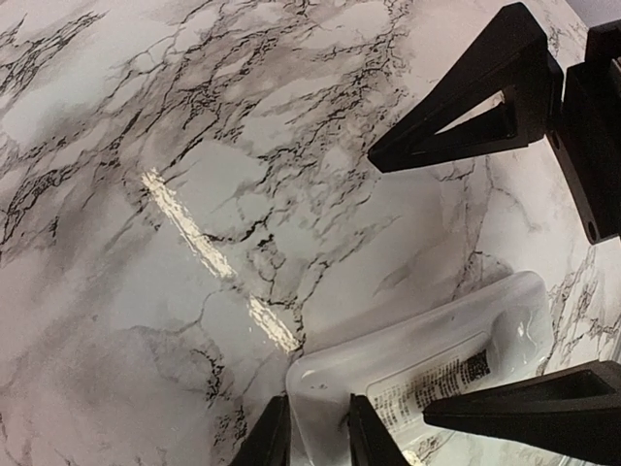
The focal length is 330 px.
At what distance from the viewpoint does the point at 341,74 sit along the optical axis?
14.5 cm

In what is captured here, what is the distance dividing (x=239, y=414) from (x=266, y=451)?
0.05 meters

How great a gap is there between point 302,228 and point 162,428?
9.3 centimetres

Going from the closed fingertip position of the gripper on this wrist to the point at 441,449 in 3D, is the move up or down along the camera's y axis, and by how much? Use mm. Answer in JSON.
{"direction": "down", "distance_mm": 44}

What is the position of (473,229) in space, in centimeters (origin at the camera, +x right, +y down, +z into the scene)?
(7.7, -0.5, 14.9)

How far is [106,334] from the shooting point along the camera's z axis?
0.10 m

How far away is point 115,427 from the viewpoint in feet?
0.30

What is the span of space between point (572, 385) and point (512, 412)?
4.3 cm

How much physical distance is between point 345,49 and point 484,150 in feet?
0.28

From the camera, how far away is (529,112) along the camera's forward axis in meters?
0.10

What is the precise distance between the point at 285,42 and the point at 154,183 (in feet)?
0.30

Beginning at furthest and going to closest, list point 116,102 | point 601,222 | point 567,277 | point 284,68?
point 567,277 → point 284,68 → point 116,102 → point 601,222

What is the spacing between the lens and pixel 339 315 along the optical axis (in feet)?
0.40

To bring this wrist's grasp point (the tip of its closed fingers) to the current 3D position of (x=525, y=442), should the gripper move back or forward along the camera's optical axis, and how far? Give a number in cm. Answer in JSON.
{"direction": "back", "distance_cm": 2.8}

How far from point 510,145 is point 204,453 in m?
0.18

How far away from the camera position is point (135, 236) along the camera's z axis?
4.23 inches

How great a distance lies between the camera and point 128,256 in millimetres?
106

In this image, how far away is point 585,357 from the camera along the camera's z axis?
0.16 meters

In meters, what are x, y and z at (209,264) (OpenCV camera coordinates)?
(-0.039, 0.009, 0.113)

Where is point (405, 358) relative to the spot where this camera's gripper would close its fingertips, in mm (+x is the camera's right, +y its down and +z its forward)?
(29, -13, 11)

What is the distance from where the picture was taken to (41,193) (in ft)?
0.32

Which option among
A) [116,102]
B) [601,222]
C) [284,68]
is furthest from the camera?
[284,68]

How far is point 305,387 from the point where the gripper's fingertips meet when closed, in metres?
0.009

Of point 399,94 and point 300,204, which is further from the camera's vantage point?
point 399,94

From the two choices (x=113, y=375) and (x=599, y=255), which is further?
(x=599, y=255)

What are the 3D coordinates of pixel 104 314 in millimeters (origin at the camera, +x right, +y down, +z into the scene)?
(-76, 27, 99)

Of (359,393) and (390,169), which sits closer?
(359,393)
